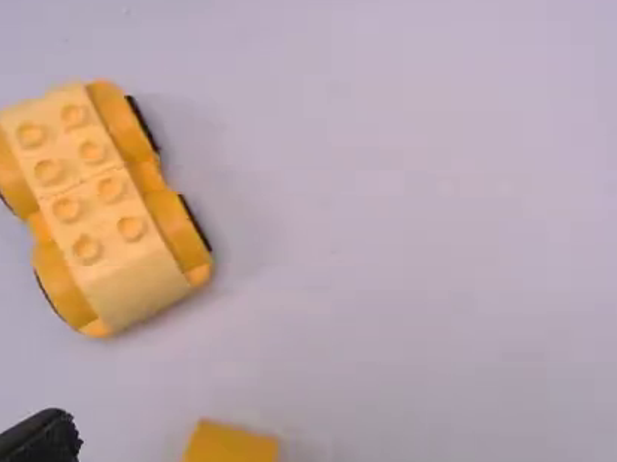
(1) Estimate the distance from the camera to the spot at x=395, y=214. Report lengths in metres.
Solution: about 0.261 metres
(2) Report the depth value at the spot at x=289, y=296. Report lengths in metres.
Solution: about 0.249 metres
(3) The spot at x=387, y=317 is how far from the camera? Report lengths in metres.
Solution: about 0.249 metres
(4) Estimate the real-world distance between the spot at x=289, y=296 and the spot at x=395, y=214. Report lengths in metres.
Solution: about 0.060 metres
